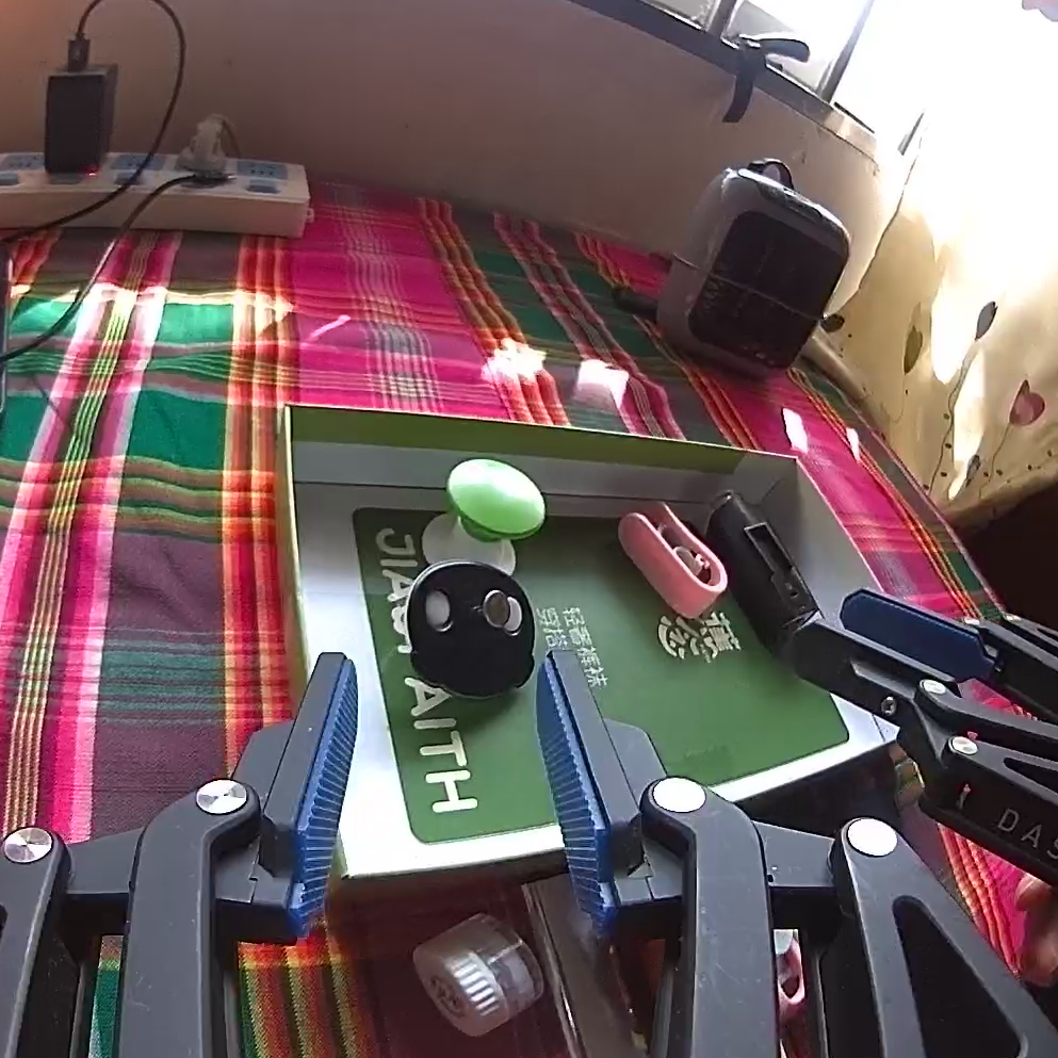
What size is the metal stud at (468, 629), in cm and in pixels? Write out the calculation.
True size ≈ 4.0 cm
Edges: (468, 563), (468, 698)
Size in pixels = 698 − 563 = 135 px
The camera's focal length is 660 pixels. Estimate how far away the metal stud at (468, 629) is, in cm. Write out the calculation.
Distance from the camera = focal length × true size / size in pixels = 660 × 4.0 / 135 = 19.6 cm
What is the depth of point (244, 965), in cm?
12.1
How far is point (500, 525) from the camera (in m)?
0.204
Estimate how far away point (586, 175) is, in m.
0.504
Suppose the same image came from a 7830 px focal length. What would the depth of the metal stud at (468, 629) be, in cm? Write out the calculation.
Distance from the camera = focal length × true size / size in pixels = 7830 × 4.0 / 135 = 232.0 cm
